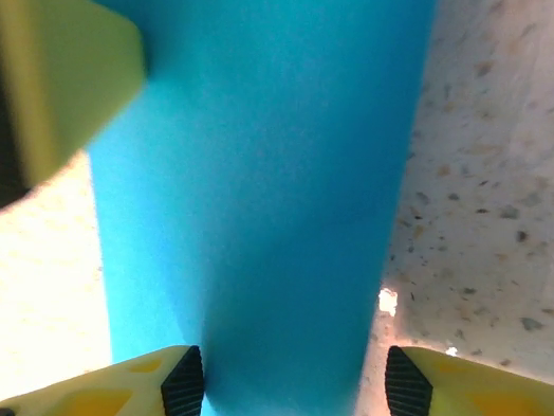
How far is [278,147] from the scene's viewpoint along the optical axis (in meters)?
0.09

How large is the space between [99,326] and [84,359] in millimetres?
19

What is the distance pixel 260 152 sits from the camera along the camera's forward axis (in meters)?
0.10

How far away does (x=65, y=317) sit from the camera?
142 mm

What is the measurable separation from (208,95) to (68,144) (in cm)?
3.3

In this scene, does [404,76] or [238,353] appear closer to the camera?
[404,76]

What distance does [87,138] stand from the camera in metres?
0.08

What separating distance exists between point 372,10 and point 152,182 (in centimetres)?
6.6

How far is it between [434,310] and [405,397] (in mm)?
24

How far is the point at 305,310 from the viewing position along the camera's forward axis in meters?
0.10

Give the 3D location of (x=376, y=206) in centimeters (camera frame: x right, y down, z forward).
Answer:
(2.2, 0.0, 9.0)

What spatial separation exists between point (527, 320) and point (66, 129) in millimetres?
101

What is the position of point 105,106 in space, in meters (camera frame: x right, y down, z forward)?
(-0.034, -0.020, 0.084)

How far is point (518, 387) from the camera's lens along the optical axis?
66 mm

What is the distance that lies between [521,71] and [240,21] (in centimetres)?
5.6

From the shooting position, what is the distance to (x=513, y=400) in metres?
0.07

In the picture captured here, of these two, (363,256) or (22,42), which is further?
(363,256)

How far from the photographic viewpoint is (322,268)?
98mm

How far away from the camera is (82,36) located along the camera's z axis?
7.4 centimetres

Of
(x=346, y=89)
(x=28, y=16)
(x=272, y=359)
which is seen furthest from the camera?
(x=272, y=359)

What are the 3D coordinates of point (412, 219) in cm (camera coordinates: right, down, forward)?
(3.0, 0.3, 9.0)

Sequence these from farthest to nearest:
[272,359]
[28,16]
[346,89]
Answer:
1. [272,359]
2. [346,89]
3. [28,16]
